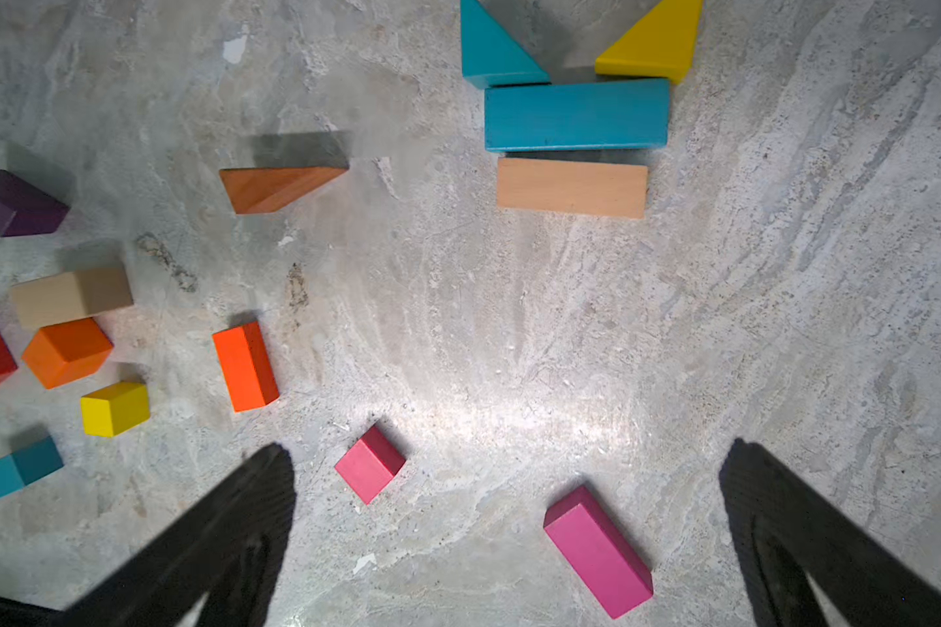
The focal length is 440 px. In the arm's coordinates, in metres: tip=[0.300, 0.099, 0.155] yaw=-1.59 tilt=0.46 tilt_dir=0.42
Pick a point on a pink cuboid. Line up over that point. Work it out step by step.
Pink cuboid: at (597, 552)
Going straight down, the gripper lands at: (560, 335)
Error right in the picture ~ 0.021 m
Error up in the picture ~ -0.108 m
Picture right, in the arm's axes = (cos(yaw), sin(yaw)) = (cos(-1.59), sin(-1.59)) = (-0.019, -1.000)
Picture up, in the arm's axes = (-sin(yaw), cos(yaw)) = (1.000, -0.019)
Move = error right * picture right + error up * picture up = 0.021 * (-0.019, -1.000) + (-0.108) * (1.000, -0.019) = (-0.108, -0.019) m
New position = tip + move = (0.300, 0.099) + (-0.108, -0.019) = (0.192, 0.080) m
Length of the move = sqrt((-0.108)**2 + (-0.019)**2) = 0.110 m
Already lined up (within 0.02 m)? 0.110 >= 0.02, so no
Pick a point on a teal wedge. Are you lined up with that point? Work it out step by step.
Teal wedge: at (492, 44)
Going straight down, the gripper lands at: (560, 335)
Error right in the picture ~ -0.032 m
Error up in the picture ~ 0.136 m
Picture right, in the arm's axes = (cos(yaw), sin(yaw)) = (cos(-1.59), sin(-1.59)) = (-0.019, -1.000)
Picture up, in the arm's axes = (-sin(yaw), cos(yaw)) = (1.000, -0.019)
Move = error right * picture right + error up * picture up = -0.032 * (-0.019, -1.000) + 0.136 * (1.000, -0.019) = (0.137, 0.029) m
New position = tip + move = (0.300, 0.099) + (0.137, 0.029) = (0.437, 0.128) m
Length of the move = sqrt(0.137**2 + 0.029**2) = 0.140 m
Lined up (within 0.02 m)? 0.140 >= 0.02, so no
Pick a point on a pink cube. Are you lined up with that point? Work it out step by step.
Pink cube: at (370, 465)
Going straight down, the gripper lands at: (560, 335)
Error right in the picture ~ -0.111 m
Error up in the picture ~ -0.077 m
Picture right, in the arm's axes = (cos(yaw), sin(yaw)) = (cos(-1.59), sin(-1.59)) = (-0.019, -1.000)
Picture up, in the arm's axes = (-sin(yaw), cos(yaw)) = (1.000, -0.019)
Move = error right * picture right + error up * picture up = -0.111 * (-0.019, -1.000) + (-0.077) * (1.000, -0.019) = (-0.075, 0.112) m
New position = tip + move = (0.300, 0.099) + (-0.075, 0.112) = (0.225, 0.211) m
Length of the move = sqrt((-0.075)**2 + 0.112**2) = 0.135 m
Lined up (within 0.02 m)? 0.135 >= 0.02, so no
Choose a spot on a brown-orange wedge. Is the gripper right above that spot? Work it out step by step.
Brown-orange wedge: at (277, 188)
Going straight down, the gripper lands at: (560, 335)
Error right in the picture ~ -0.152 m
Error up in the picture ~ 0.074 m
Picture right, in the arm's axes = (cos(yaw), sin(yaw)) = (cos(-1.59), sin(-1.59)) = (-0.019, -1.000)
Picture up, in the arm's axes = (-sin(yaw), cos(yaw)) = (1.000, -0.019)
Move = error right * picture right + error up * picture up = -0.152 * (-0.019, -1.000) + 0.074 * (1.000, -0.019) = (0.077, 0.151) m
New position = tip + move = (0.300, 0.099) + (0.077, 0.151) = (0.377, 0.250) m
Length of the move = sqrt(0.077**2 + 0.151**2) = 0.169 m
Lined up (within 0.02 m)? 0.169 >= 0.02, so no
